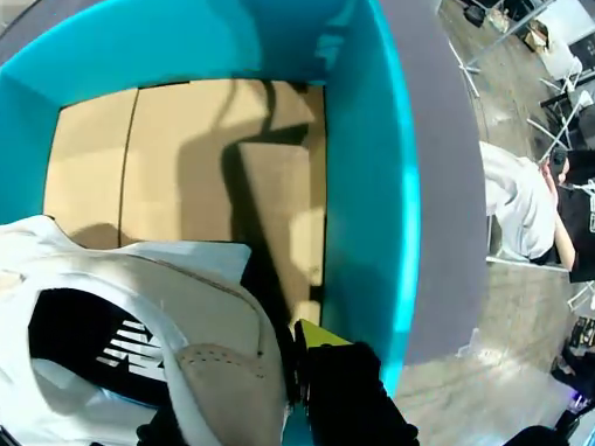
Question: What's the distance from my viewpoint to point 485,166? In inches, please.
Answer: 11.2

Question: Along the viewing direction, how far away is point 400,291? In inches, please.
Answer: 4.0

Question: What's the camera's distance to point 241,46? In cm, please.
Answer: 17.6

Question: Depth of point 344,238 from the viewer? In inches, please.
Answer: 7.2

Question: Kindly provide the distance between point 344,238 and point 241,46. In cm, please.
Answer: 18.9

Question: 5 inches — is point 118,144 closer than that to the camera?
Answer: no

